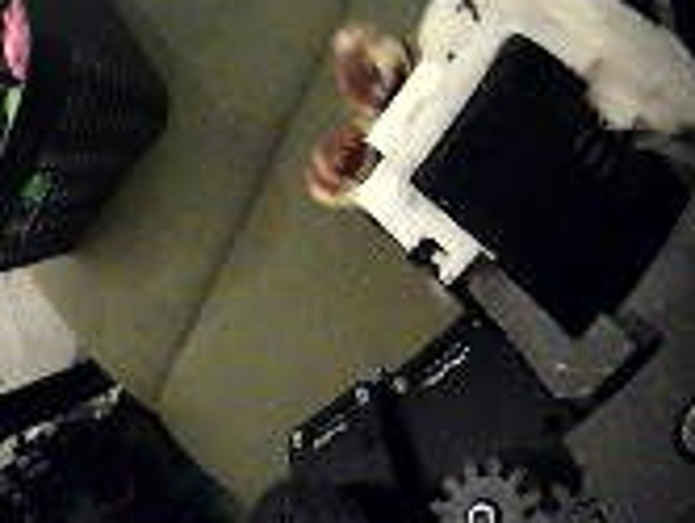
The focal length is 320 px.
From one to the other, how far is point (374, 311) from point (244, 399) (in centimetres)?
15.2

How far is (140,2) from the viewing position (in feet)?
0.744

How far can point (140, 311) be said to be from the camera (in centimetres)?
29.1

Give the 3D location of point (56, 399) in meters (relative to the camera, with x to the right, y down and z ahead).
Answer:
(-0.386, 0.214, 0.305)

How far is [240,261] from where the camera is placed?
256mm

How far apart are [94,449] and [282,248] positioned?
0.650 meters

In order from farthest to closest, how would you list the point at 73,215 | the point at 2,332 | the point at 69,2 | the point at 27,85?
the point at 2,332 > the point at 73,215 > the point at 69,2 > the point at 27,85

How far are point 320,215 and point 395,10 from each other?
169 mm

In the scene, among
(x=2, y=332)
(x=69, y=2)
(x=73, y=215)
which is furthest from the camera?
(x=2, y=332)

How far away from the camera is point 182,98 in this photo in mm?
238

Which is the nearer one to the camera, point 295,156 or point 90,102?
point 90,102

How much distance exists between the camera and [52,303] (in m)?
0.337

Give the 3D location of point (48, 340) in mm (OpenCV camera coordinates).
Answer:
(-1410, 451, 1087)

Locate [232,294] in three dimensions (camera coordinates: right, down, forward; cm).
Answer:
(-9.8, 3.1, 26.3)

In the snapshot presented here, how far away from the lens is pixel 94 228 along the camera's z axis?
285 mm

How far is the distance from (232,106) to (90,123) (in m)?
0.117

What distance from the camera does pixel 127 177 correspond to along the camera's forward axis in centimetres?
26.2

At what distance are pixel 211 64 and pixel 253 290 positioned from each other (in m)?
0.205

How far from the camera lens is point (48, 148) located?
14.2 cm

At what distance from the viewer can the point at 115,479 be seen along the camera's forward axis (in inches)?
18.01

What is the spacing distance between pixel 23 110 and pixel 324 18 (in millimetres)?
227

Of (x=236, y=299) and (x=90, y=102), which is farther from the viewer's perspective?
(x=236, y=299)

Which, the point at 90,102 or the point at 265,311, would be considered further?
the point at 265,311
